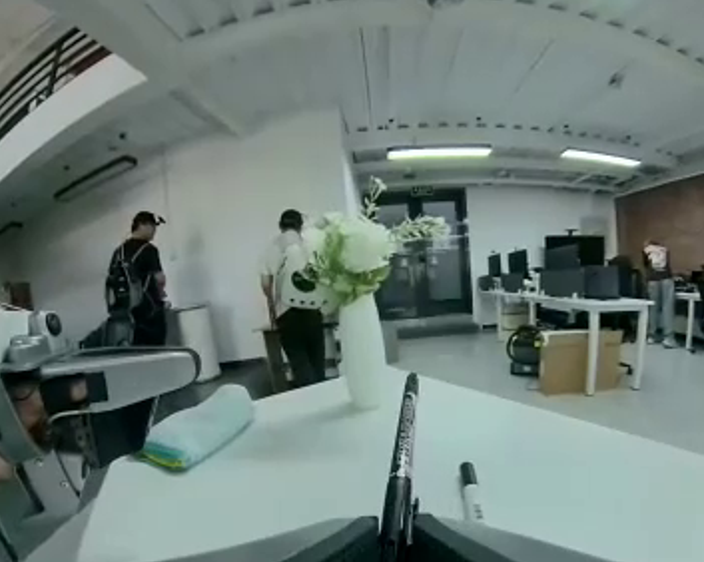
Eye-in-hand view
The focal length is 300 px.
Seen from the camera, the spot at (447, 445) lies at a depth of 314 mm.
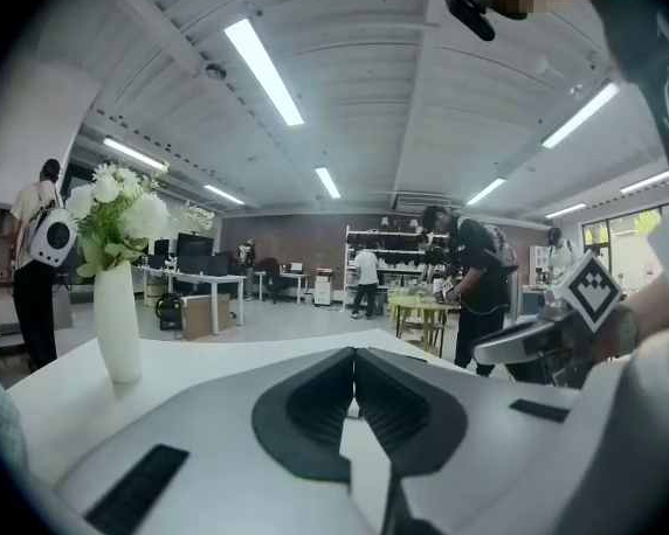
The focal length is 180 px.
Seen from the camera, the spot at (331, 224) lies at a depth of 4556 mm.
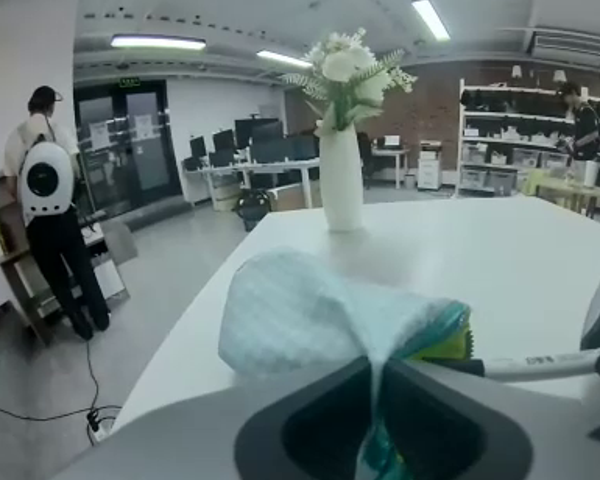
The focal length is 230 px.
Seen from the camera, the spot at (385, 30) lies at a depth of 2834 mm.
